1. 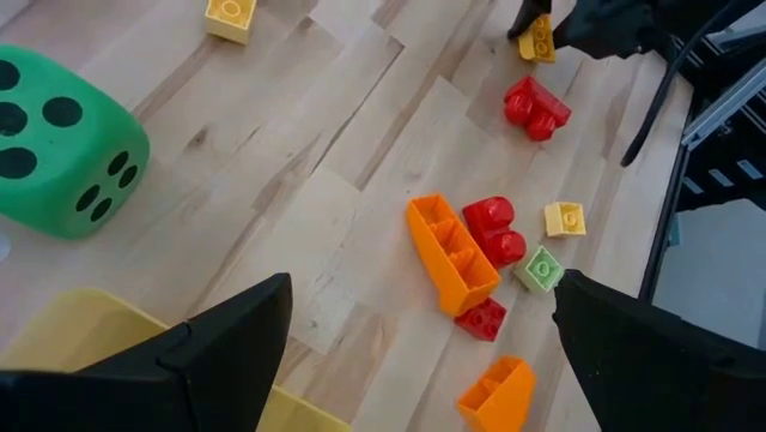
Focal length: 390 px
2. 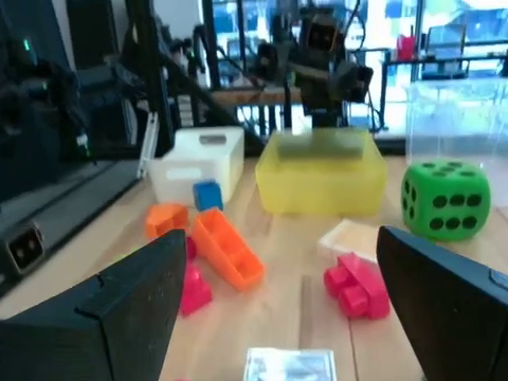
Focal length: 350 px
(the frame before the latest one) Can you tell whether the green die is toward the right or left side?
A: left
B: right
A
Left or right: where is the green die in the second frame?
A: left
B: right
B
